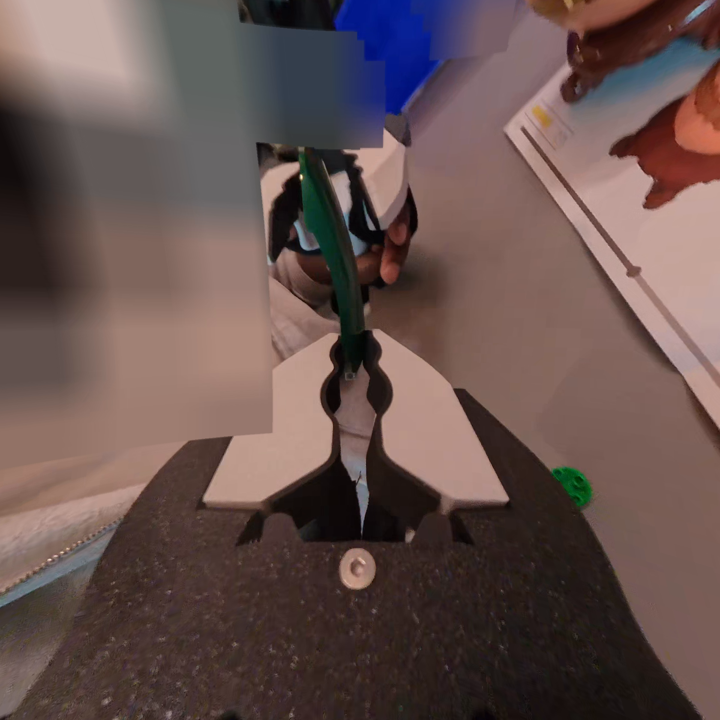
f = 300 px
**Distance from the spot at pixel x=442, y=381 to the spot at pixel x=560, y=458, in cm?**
Around 8.8 cm, point to point.

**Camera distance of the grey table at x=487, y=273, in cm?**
Close to 19.8 cm.

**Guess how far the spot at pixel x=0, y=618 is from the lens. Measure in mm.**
I'd estimate 164 mm.

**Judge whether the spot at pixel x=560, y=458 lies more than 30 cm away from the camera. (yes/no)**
no

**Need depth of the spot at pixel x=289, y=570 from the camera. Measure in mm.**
Roughly 49 mm from the viewpoint.

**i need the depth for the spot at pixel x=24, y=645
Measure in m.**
The depth is 0.164 m.

